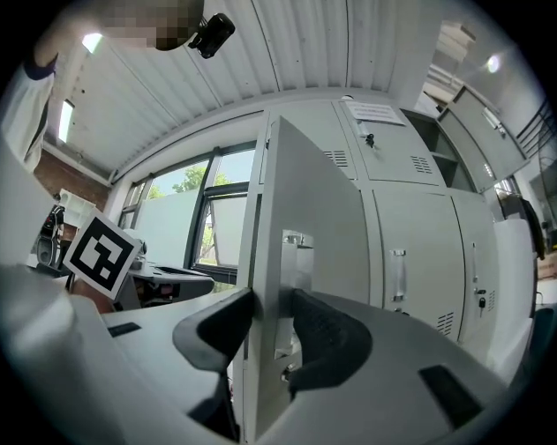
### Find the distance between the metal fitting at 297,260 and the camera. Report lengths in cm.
I'd estimate 11.1cm.

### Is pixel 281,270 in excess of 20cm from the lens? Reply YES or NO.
NO

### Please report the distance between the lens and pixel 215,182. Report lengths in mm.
The depth is 1411mm.

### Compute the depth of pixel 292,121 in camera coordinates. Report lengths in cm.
Close to 40.9cm.

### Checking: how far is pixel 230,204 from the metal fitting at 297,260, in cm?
It comes to 131.7cm.

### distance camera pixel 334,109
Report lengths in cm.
The camera is 39.1cm from pixel 334,109.

